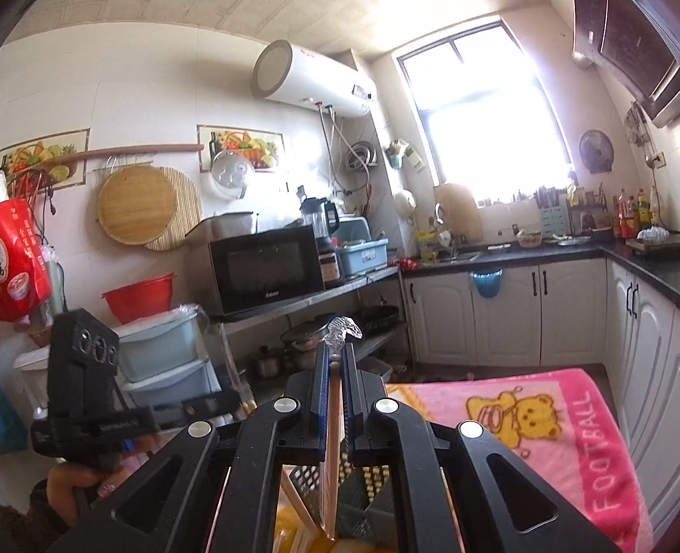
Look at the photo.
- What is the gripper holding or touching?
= The gripper's jaws are holding a thin, upright stick-like object with a shiny silver top.
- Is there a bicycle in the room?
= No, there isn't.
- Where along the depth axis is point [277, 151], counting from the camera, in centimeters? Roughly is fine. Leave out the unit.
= 154
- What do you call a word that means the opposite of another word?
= An antonym.
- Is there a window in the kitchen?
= Yes, there is.
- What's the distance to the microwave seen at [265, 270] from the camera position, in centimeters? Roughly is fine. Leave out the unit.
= 94
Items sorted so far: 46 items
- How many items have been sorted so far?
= So far, 46 items have been sorted.
